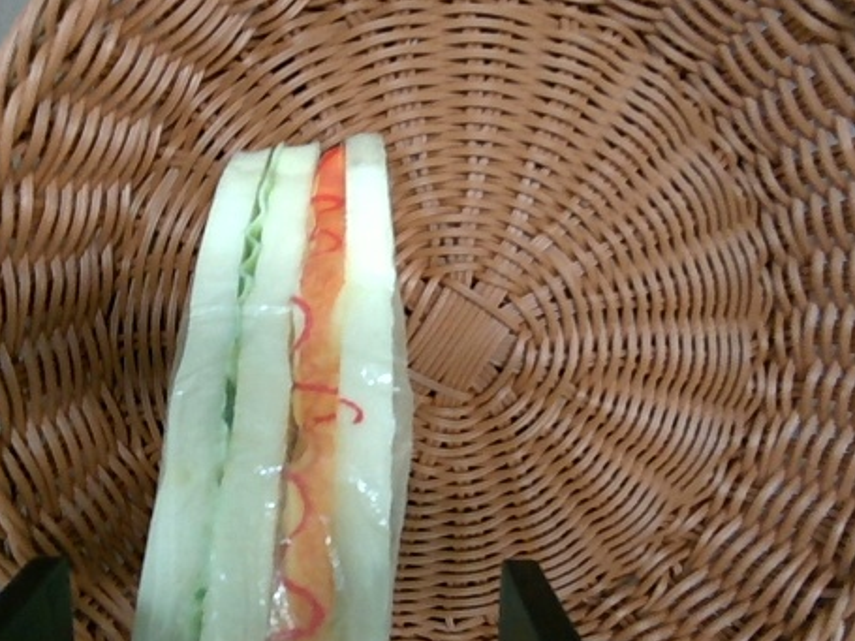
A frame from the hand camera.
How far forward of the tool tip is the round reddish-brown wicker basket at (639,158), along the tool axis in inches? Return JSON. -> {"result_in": 3.2}
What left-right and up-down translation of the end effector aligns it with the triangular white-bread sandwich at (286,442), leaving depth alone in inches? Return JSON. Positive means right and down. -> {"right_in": 0.0, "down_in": -1.2}
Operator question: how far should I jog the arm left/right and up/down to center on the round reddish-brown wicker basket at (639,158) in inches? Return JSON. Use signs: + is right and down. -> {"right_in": 4.2, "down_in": -3.8}
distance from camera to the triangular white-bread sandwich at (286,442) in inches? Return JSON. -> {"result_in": 6.1}
